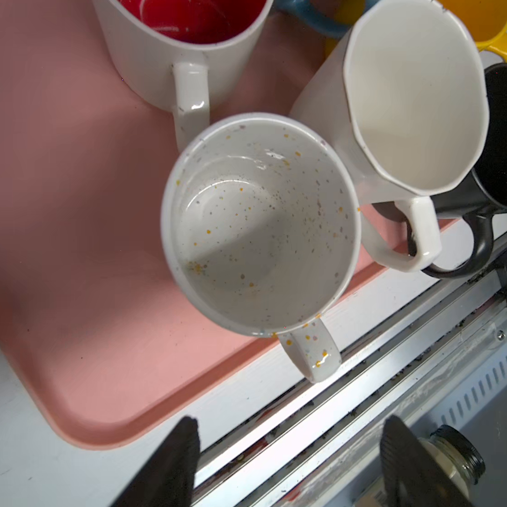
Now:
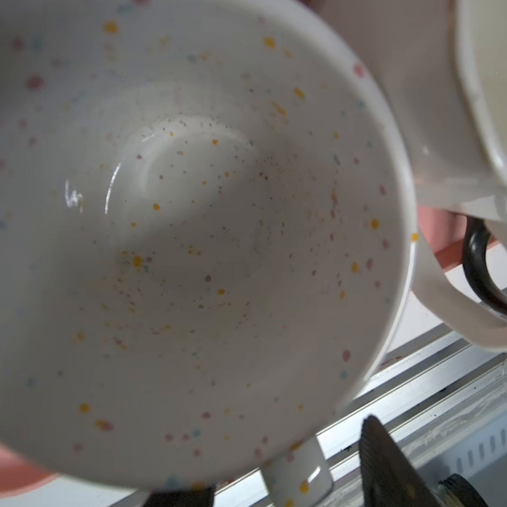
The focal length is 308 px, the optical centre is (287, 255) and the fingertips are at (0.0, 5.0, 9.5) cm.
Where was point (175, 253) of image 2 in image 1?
[221, 261]
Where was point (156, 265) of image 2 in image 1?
[210, 269]
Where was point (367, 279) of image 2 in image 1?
[341, 237]
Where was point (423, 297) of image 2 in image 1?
[377, 256]
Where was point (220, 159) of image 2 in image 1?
[245, 199]
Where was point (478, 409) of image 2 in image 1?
[449, 370]
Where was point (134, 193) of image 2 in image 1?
[194, 224]
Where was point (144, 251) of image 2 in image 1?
[202, 260]
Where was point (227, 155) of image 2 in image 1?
[248, 196]
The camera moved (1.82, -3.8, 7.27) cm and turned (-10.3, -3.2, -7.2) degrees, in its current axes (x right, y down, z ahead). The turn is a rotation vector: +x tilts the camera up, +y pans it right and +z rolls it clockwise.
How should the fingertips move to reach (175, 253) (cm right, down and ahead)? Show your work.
Match in image 1: (221, 261)
Lens distortion: small
With the camera's turn undone = (221, 261) rotated by (10.3, 3.2, 7.2) degrees = (241, 198)
Shift in x = 241 − 175 = 66 px
Pixels from centre = 241 − 287 = -46 px
Depth = (focal length × move right − pixels from centre × move ahead) / shift = (308 × 1.82 − (-46) × 7.27) / 66 = (560.56 − (-334.42)) / 66 = 894.98 / 66 = 13.6 cm
Right of the camera = (x − centre x) × depth / focal length = (175 − 287) × 13.6 / 308 = -4.9 cm
Down from the camera = (y − centre y) × depth / focal length = (253 − 255) × 13.6 / 308 = -0.1 cm
From the fingertips = (right, down, depth) − fingertips = (-4.9, -0.1, 13.6) − (0.0, 5.0, 9.5) = (-4.9, -5.1, 4.1) cm
Between the fingers? no
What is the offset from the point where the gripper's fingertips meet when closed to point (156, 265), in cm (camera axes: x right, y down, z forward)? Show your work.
Match in image 1: (210, 269)
Lens distortion: small
With the camera's turn undone = (210, 269) rotated by (10.3, 3.2, 7.2) degrees = (230, 205)
Shift in x = 230 − 156 = 74 px
Pixels from centre = 230 − 287 = -57 px
Depth = (focal length × move right − pixels from centre × move ahead) / shift = (308 × 1.82 − (-57) × 7.27) / 74 = (560.56 − (-414.39)) / 74 = 974.95 / 74 = 13.2 cm
Right of the camera = (x − centre x) × depth / focal length = (156 − 287) × 13.2 / 308 = -5.6 cm
Down from the camera = (y − centre y) × depth / focal length = (265 − 255) × 13.2 / 308 = 0.4 cm
From the fingertips = (right, down, depth) − fingertips = (-5.6, 0.4, 13.2) − (0.0, 5.0, 9.5) = (-5.6, -4.6, 3.7) cm
Between the fingers? no
